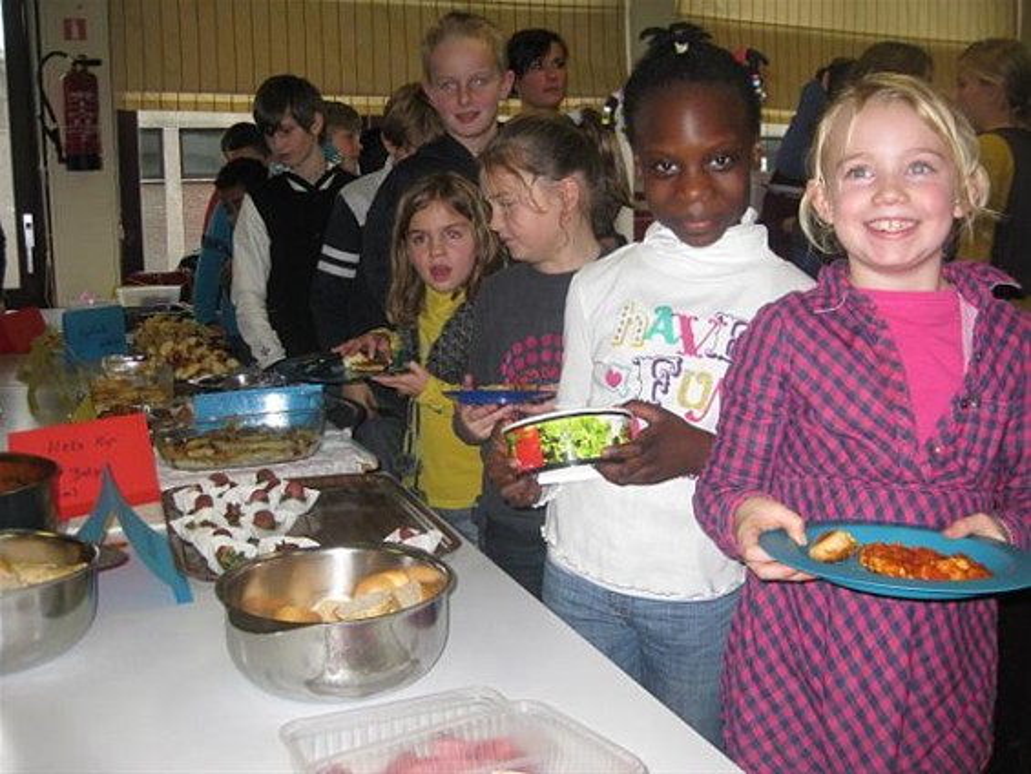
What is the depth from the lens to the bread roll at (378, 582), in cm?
115.0
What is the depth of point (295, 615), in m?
1.079
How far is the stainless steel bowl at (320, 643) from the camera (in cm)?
99.1
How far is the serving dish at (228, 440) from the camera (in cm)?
182.4
